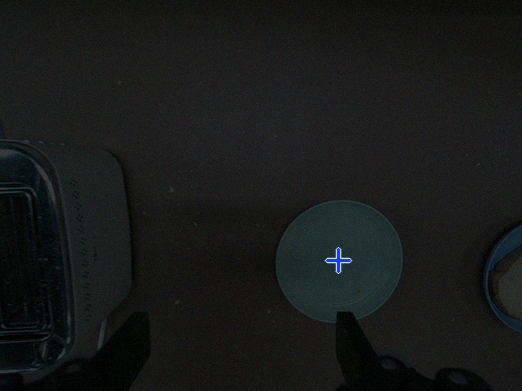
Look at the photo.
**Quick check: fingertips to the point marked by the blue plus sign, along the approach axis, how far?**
339 millimetres

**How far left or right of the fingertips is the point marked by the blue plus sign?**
131 millimetres to the right

